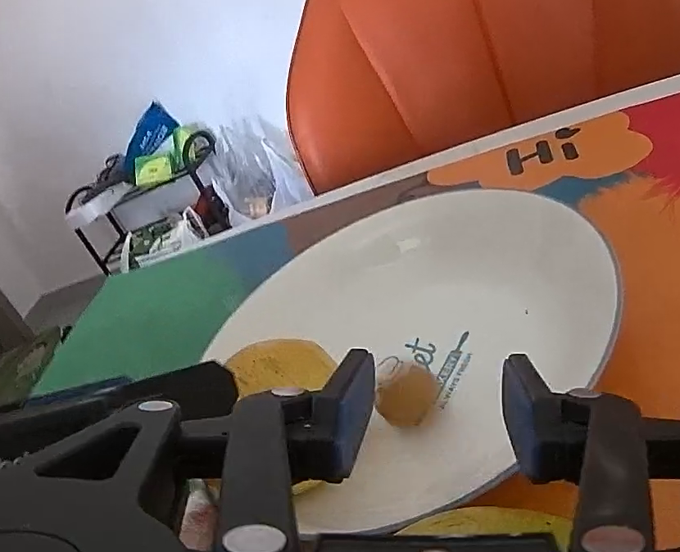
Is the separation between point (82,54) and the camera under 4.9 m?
yes
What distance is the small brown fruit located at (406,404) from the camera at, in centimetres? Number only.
25.1
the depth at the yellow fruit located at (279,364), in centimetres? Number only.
23.2
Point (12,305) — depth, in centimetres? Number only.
262.6
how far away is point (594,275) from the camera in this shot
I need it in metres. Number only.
0.229
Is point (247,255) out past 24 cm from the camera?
yes
